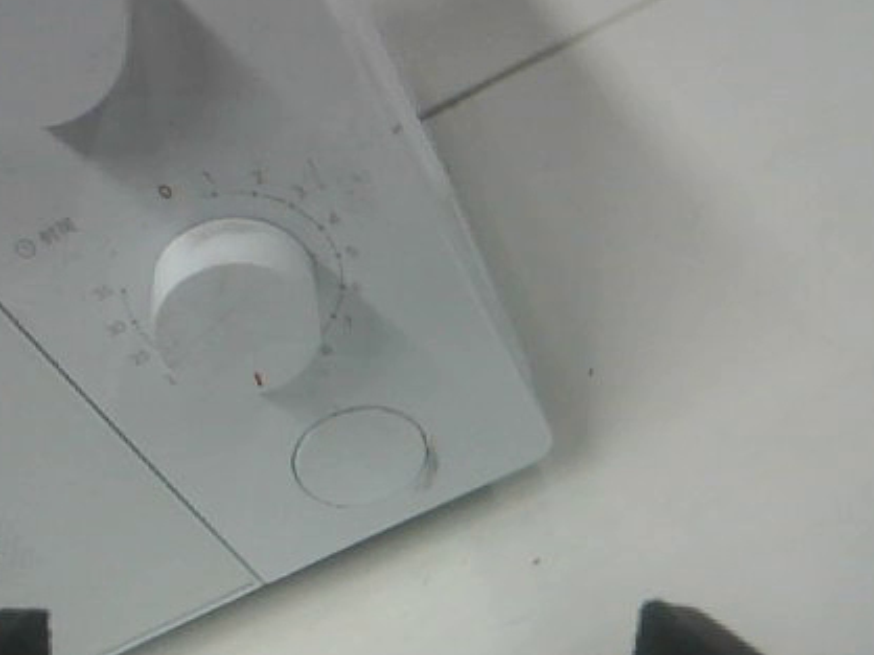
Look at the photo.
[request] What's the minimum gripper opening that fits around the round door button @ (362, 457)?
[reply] I'd estimate 3.6cm.
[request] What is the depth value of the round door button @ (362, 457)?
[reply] That's 27.1cm.
